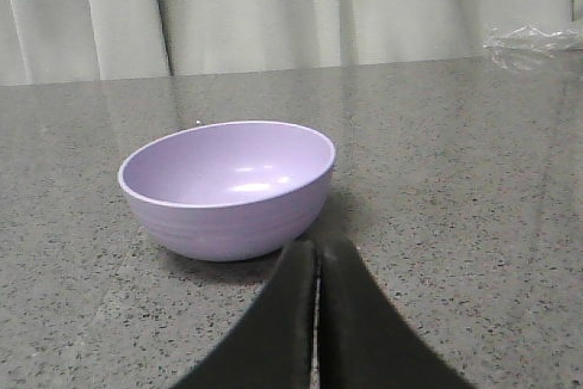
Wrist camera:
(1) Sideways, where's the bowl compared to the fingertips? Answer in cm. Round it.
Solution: 7 centimeters left.
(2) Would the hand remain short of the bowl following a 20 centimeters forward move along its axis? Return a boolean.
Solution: True
